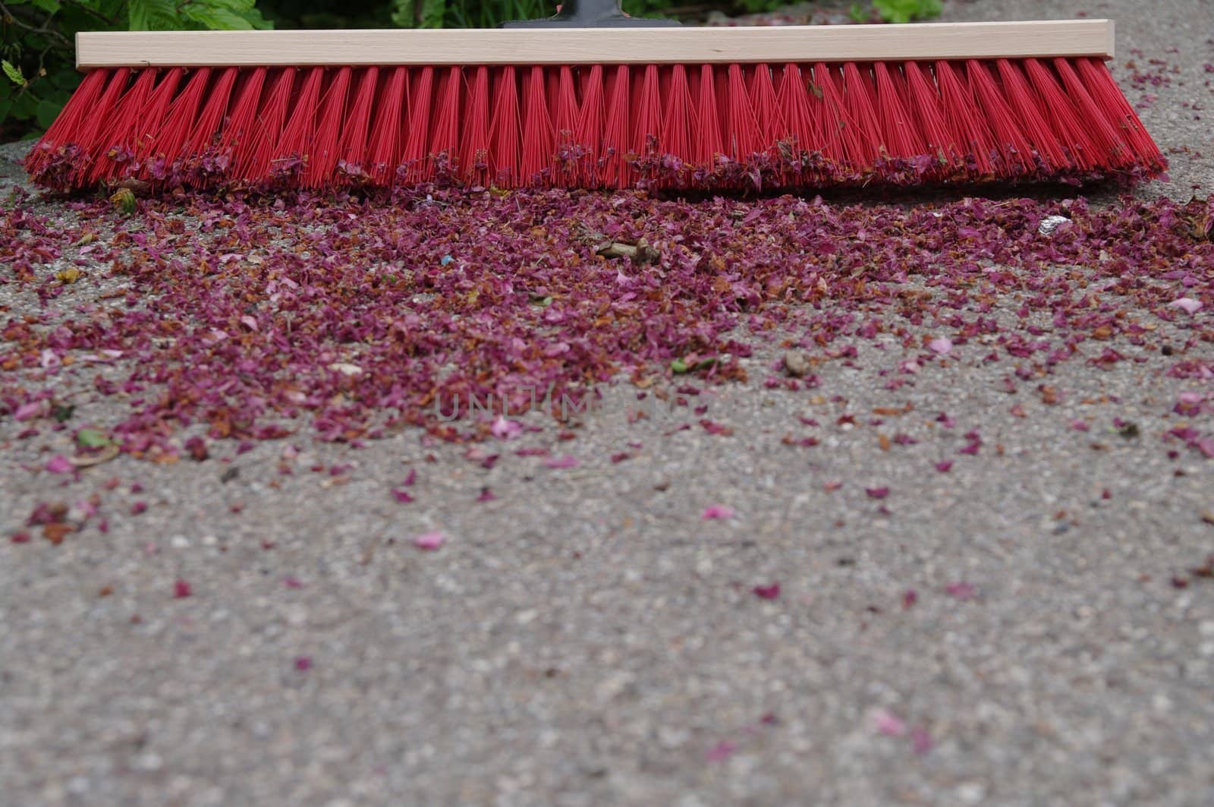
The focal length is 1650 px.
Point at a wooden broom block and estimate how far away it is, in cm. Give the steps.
Location: (594, 48)
Opposite edges: (77, 48), (1111, 42)
Span in the image = √((1111 - 77)² + (48 - 42)²) = 1034 px
Actual span ≈ 60.0 cm
Depth = focal length · actual span / span in the image = 1650 · 60.0 / 1034 = 95.7 cm
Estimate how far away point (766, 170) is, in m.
0.939
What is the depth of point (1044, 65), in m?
0.969
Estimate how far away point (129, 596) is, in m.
0.635
